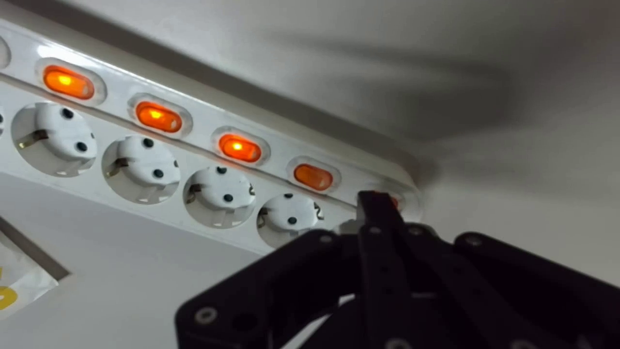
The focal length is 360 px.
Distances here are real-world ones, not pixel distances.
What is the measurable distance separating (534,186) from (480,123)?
0.066m

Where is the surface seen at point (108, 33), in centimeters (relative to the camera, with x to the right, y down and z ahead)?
(-10.8, -7.5, 18.9)

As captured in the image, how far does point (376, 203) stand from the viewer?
153 millimetres

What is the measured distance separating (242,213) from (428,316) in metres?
0.138

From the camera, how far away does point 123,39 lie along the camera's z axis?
7.49 inches

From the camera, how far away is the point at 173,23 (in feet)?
0.617

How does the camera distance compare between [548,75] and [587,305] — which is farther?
[548,75]

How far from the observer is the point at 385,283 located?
0.300ft

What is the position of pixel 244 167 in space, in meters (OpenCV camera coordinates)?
(-0.036, -0.004, 0.190)

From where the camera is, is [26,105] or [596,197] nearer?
[26,105]

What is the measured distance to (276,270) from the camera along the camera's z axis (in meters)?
0.103

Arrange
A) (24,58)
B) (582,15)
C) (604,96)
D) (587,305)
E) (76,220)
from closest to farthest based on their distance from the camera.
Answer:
(587,305)
(24,58)
(582,15)
(604,96)
(76,220)

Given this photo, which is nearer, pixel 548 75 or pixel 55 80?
pixel 55 80

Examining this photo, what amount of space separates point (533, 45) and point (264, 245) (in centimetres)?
19.3

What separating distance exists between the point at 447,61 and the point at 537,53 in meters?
0.053

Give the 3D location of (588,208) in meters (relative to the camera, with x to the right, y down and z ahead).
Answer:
(0.199, 0.024, 0.255)

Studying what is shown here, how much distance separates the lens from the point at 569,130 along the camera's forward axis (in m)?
0.228

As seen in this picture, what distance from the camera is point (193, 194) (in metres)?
0.206

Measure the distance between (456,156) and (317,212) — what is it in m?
0.099

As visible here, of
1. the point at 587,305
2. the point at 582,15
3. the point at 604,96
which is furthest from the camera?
the point at 604,96

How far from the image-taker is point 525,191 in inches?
9.66

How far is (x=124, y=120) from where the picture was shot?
181mm

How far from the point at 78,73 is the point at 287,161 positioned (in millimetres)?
107
